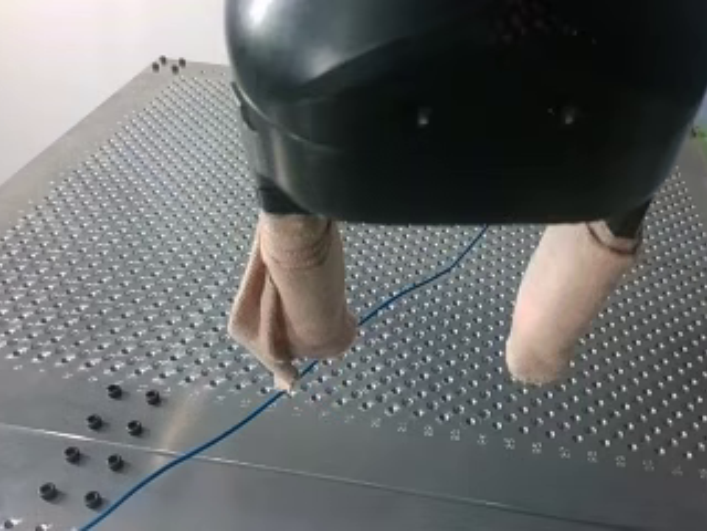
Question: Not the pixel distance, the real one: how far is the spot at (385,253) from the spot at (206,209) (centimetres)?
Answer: 20.7cm.

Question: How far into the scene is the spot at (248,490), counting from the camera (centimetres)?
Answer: 45.5cm.

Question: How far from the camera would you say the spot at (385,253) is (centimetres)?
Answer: 67.6cm.

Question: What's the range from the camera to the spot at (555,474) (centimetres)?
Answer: 46.9cm.

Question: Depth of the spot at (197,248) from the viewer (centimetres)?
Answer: 68.4cm.

